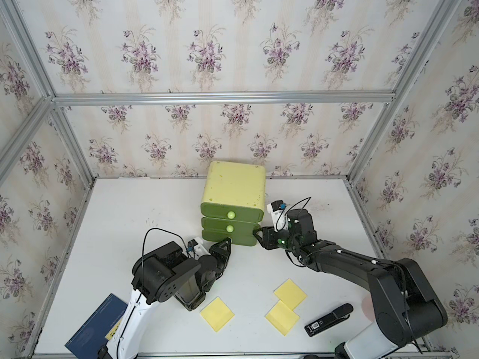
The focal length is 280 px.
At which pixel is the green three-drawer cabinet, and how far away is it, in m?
(234, 194), 0.883 m
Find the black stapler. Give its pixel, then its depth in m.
(338, 315), 0.803 m
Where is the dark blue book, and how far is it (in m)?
(87, 342), 0.789 m
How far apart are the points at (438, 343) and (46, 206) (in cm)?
133.0
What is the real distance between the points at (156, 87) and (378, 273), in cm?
86.2
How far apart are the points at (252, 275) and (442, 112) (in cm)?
76.3
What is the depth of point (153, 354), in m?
0.895
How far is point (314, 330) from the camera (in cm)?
79.8
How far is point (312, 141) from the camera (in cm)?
114.9
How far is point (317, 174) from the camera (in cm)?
127.9
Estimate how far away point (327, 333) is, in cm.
82.1
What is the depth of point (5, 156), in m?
0.736
